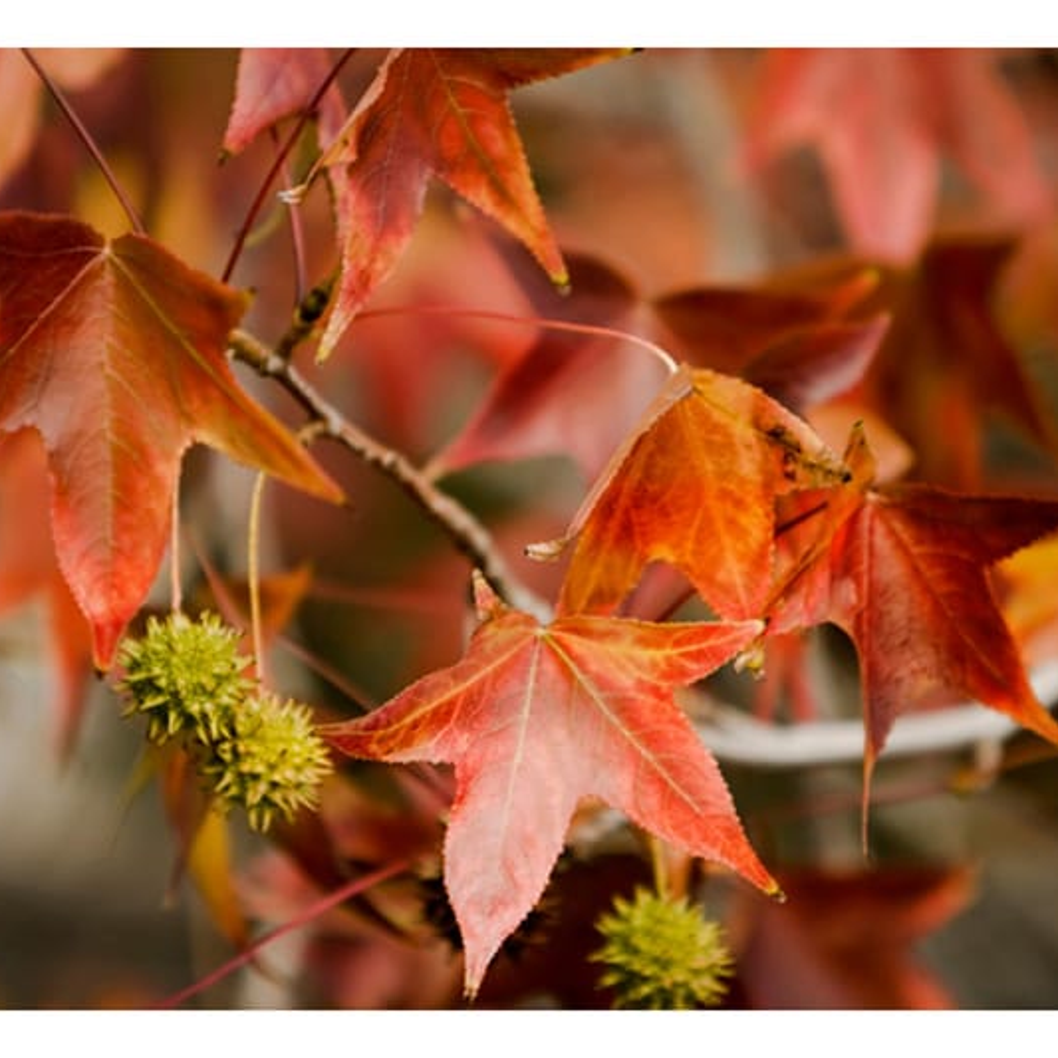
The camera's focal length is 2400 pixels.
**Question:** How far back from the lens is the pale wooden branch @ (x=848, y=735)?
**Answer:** 27.0in.

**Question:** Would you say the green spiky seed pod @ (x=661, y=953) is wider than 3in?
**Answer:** No.

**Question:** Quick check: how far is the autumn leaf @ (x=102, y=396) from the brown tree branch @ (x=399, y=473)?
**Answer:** 3.1in.

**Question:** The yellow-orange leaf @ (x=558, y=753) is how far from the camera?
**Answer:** 21.9in.

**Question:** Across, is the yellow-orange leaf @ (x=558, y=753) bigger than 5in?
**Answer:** No.

